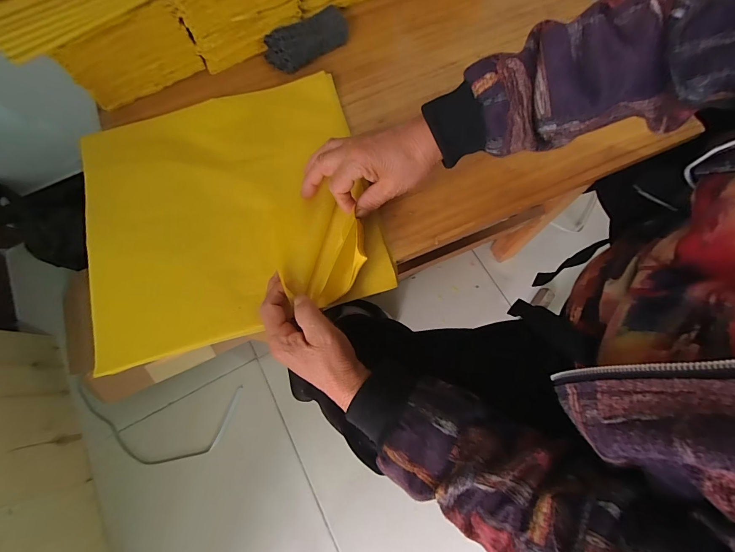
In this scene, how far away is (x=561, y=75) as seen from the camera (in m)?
0.261

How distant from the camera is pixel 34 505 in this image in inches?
24.12

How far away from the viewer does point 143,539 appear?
0.702 metres

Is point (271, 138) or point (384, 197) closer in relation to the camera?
point (384, 197)

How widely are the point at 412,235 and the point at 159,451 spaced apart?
0.779 m

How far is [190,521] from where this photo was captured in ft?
2.359

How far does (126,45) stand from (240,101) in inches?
5.31

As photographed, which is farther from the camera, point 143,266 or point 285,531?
point 285,531

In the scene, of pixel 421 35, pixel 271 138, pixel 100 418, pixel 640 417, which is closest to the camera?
pixel 640 417

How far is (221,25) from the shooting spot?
0.408 metres

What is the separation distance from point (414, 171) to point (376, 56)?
0.238 m

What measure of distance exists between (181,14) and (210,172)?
0.603ft

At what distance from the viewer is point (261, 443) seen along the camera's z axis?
76.1 cm

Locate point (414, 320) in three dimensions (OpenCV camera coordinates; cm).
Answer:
(11.6, 10.9, 80.9)

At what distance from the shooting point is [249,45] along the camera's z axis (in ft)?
1.438

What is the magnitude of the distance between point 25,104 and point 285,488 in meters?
0.971

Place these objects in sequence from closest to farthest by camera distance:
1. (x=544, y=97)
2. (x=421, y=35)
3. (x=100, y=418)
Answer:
1. (x=544, y=97)
2. (x=421, y=35)
3. (x=100, y=418)

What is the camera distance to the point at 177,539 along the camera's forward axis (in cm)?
70.7

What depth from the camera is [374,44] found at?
0.448 meters

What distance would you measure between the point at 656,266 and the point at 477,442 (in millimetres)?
199

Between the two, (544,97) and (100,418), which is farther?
(100,418)

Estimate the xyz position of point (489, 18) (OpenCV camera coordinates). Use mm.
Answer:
(168, -356, 459)

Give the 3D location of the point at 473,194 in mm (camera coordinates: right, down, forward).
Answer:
(121, -92, 376)
